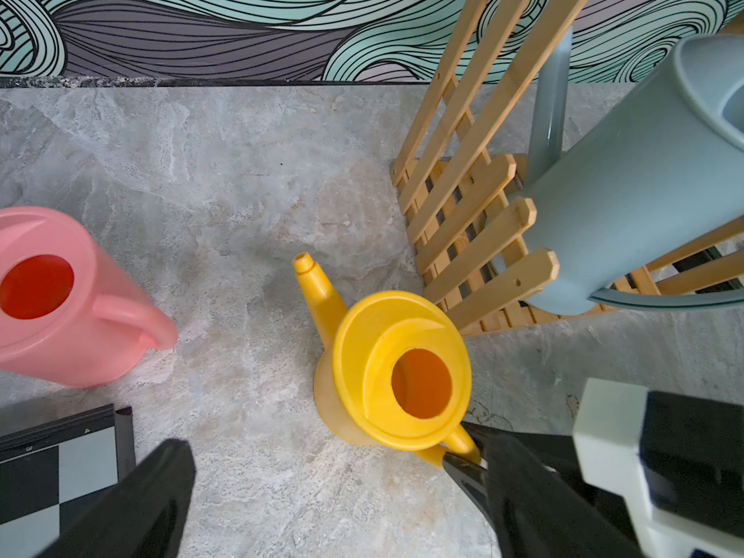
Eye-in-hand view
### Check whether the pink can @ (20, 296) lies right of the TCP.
no

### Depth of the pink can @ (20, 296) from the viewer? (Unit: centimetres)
~21.2 cm

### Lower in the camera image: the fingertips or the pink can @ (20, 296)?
the fingertips

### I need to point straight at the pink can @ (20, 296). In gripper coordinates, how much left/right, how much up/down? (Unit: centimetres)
left by 20.1 cm, down by 2.5 cm

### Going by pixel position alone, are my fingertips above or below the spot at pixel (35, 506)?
above

